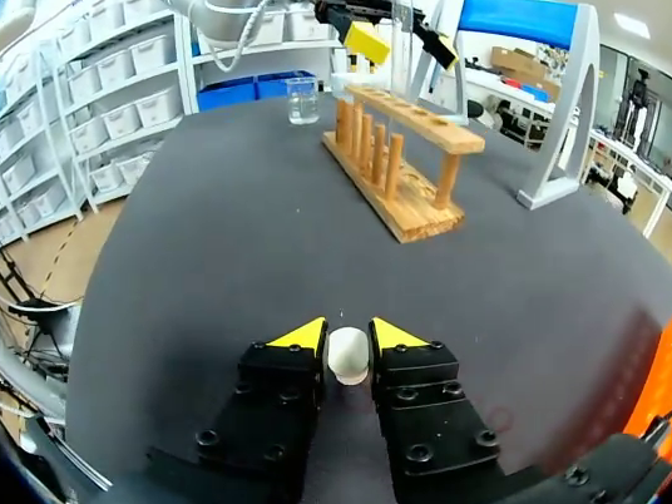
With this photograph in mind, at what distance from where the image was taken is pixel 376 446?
0.107m

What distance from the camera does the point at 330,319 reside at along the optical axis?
0.542 feet

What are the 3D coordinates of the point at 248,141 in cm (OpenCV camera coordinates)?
(-14.8, -18.1, 39.7)

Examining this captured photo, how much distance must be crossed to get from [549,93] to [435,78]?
307.4 centimetres

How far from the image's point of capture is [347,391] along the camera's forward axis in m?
0.131

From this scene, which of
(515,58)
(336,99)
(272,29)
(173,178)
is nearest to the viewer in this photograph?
(173,178)

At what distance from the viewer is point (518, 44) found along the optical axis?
2.114 m

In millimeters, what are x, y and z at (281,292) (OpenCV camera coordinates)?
(-38, 29, 181)

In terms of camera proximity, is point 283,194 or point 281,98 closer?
point 283,194

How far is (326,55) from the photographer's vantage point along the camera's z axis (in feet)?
6.199

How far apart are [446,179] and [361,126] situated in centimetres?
12.1

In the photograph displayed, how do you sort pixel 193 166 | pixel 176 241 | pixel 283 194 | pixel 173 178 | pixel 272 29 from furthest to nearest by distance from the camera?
1. pixel 272 29
2. pixel 193 166
3. pixel 173 178
4. pixel 283 194
5. pixel 176 241

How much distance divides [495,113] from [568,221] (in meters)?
3.160

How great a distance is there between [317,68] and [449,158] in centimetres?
238.5

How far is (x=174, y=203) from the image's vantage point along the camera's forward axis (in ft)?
0.875

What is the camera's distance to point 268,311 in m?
0.170

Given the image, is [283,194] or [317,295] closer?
[317,295]

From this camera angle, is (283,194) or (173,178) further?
(173,178)

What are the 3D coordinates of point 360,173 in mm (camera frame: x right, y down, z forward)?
(26, -83, 271)

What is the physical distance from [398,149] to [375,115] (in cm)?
35.5

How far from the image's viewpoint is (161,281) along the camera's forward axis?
0.185 m

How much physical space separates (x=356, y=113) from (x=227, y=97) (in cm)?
163.6

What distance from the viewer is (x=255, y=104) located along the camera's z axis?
62.0 cm
